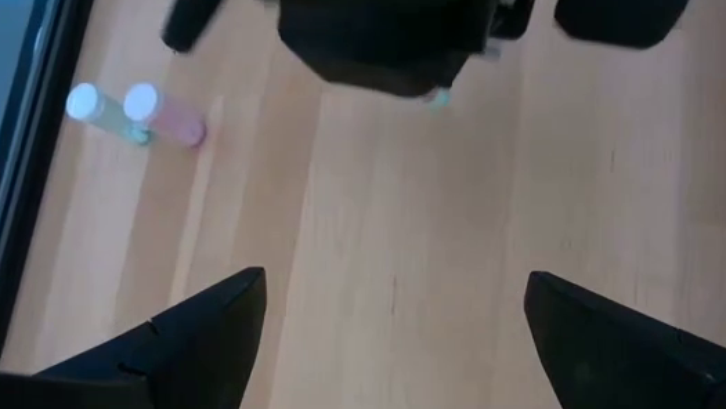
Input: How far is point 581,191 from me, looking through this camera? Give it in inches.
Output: Roughly 11.0 inches.
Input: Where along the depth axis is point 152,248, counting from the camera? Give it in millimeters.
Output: Roughly 346 millimeters.
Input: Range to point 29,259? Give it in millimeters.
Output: Roughly 372 millimeters.
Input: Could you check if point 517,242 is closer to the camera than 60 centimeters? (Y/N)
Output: Y.
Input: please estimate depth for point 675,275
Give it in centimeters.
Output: Roughly 25.8 centimeters.
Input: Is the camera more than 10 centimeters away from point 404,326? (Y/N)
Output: Y.
